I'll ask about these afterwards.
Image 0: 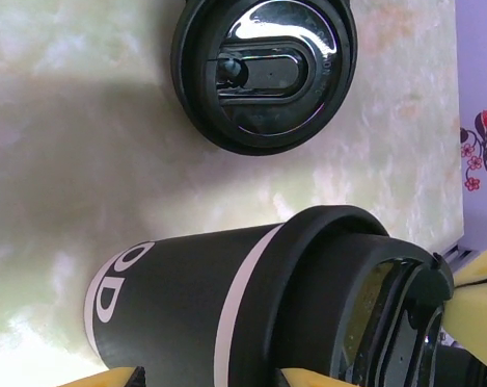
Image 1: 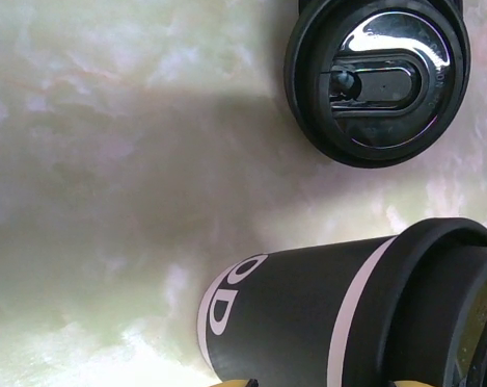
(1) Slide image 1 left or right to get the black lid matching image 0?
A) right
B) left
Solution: B
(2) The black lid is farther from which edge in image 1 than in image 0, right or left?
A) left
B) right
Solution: A
